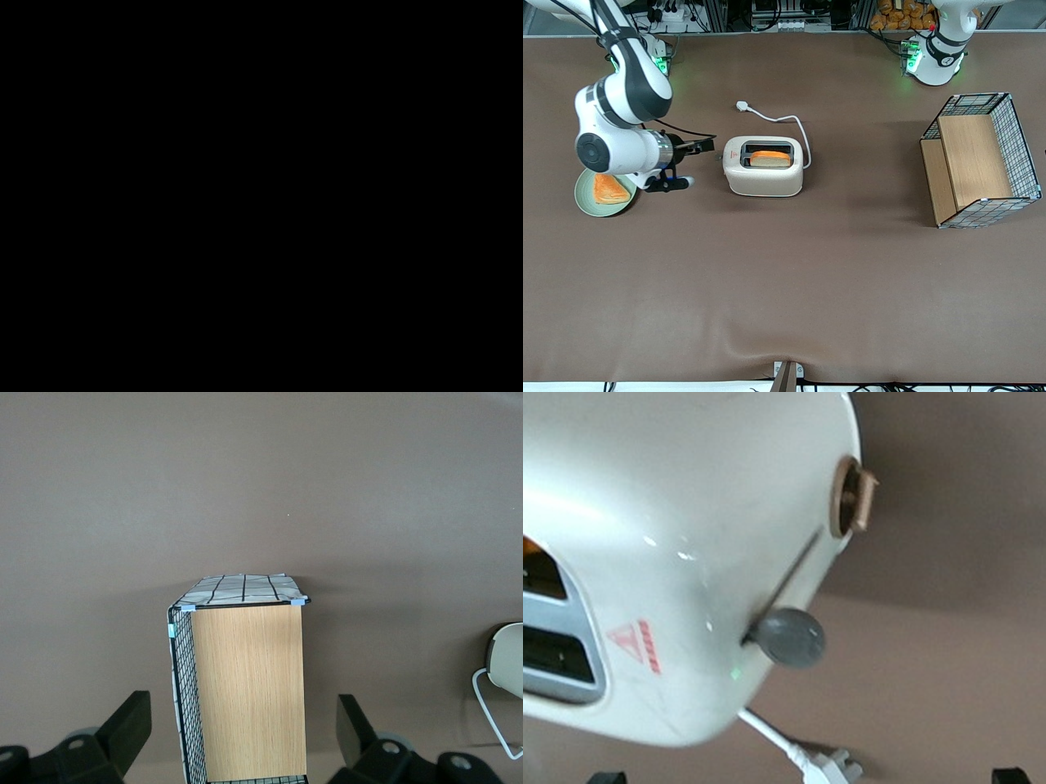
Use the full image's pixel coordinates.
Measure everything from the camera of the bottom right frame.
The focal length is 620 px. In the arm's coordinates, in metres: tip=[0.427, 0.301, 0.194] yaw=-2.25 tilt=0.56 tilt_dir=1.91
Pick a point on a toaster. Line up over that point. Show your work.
Toaster: pixel (606, 475)
Where the gripper would land: (954, 450)
Gap right in the picture: about -0.082 m
Gap up in the picture: about 0.048 m (as if seen from straight overhead; perspective puts the point's pixel below the landing spot)
Picture right, in the arm's axes = (cos(yaw), sin(yaw)) = (cos(-2.25), sin(-2.25)) = (-0.628, -0.778)
Picture up, in the arm's axes = (-sin(yaw), cos(yaw)) = (0.778, -0.628)
Move = gap right * picture right + gap up * picture up = -0.082 * (-0.628, -0.778) + 0.048 * (0.778, -0.628) = (0.089, 0.034) m
New position = tip + move = (0.427, 0.301) + (0.089, 0.034) = (0.516, 0.335) m
Length of the move = sqrt(0.089^2 + 0.034^2) = 0.095 m
Lined up before the move (within 0.02 m)? 0.095 >= 0.02, so no
